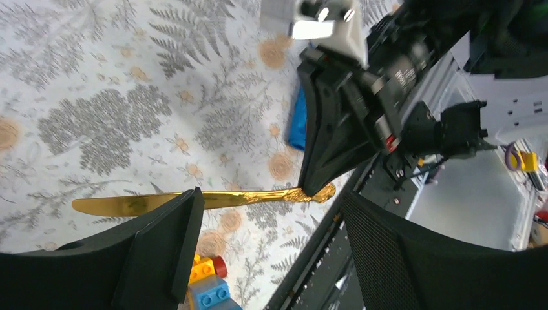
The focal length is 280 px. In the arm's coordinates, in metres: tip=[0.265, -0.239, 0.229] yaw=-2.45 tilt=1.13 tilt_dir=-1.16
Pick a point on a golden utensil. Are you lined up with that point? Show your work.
Golden utensil: at (126, 206)
Where the gripper would land if lowered vertically: (183, 201)
Gap right in the image ≈ -0.062 m
Gap up in the image ≈ -0.007 m
Image right, in the arm's axes = (cos(yaw), sin(yaw)) = (cos(-2.45), sin(-2.45)) = (-0.770, -0.638)
Image up, in the arm's axes = (-sin(yaw), cos(yaw)) = (0.638, -0.770)
Move = gap right * image right + gap up * image up = -0.062 * (-0.770, -0.638) + (-0.007) * (0.638, -0.770) = (0.043, 0.045) m
Target = tip + move = (0.265, -0.239) + (0.043, 0.045) = (0.308, -0.194) m
Distance to move = sqrt(0.043^2 + 0.045^2) = 0.062 m
Lined up (within 0.02 m)? 0.062 >= 0.02, so no
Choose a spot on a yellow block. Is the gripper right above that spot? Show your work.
Yellow block: at (202, 270)
Where the gripper would land if lowered vertically: (183, 201)
Gap right in the image ≈ 0.019 m
Gap up in the image ≈ -0.078 m
Image right, in the arm's axes = (cos(yaw), sin(yaw)) = (cos(-2.45), sin(-2.45)) = (-0.770, -0.638)
Image up, in the arm's axes = (-sin(yaw), cos(yaw)) = (0.638, -0.770)
Move = gap right * image right + gap up * image up = 0.019 * (-0.770, -0.638) + (-0.078) * (0.638, -0.770) = (-0.064, 0.048) m
Target = tip + move = (0.265, -0.239) + (-0.064, 0.048) = (0.201, -0.191) m
Distance to move = sqrt((-0.064)^2 + 0.048^2) = 0.080 m
Lined up (within 0.02 m)? 0.080 >= 0.02, so no
